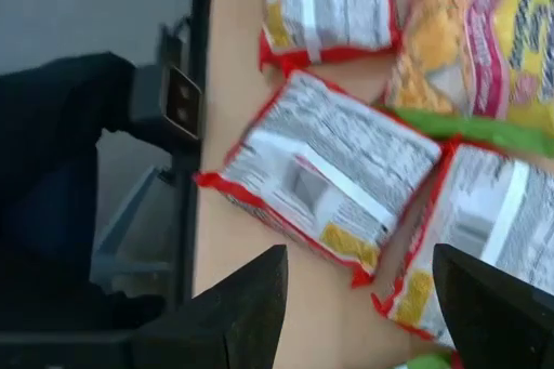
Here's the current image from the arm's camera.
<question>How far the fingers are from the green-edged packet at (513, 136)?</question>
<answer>16.1 cm away.</answer>
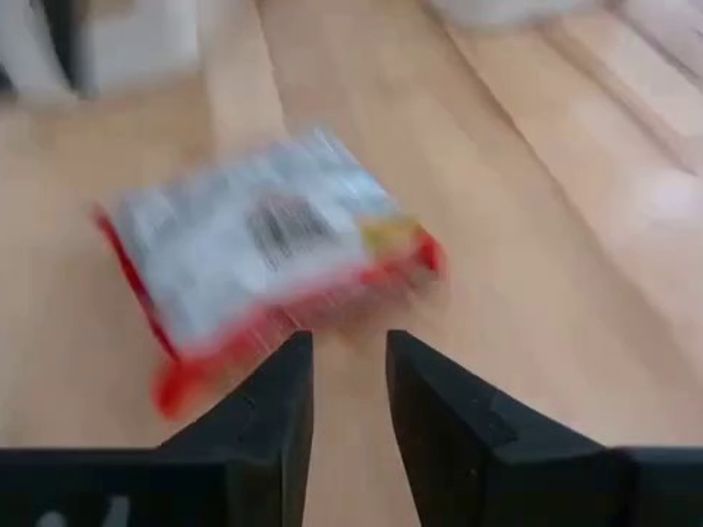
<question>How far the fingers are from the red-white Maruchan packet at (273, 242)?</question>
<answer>8.6 cm away.</answer>
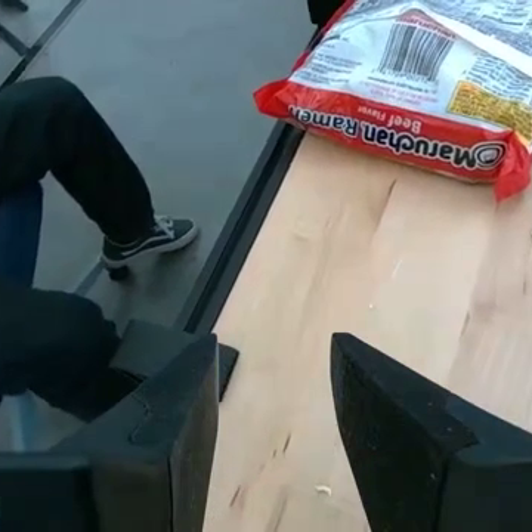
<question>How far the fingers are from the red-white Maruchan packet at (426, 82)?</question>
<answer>16.2 cm away.</answer>
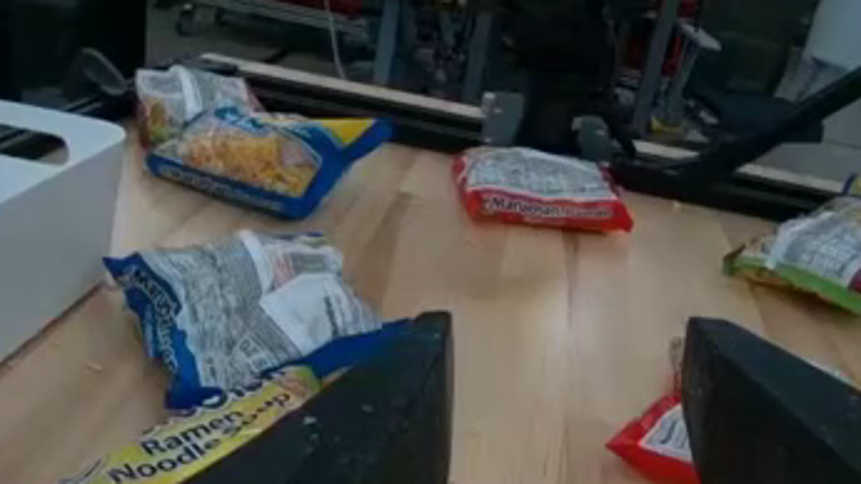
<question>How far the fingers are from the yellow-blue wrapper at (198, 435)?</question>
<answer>22.2 cm away.</answer>
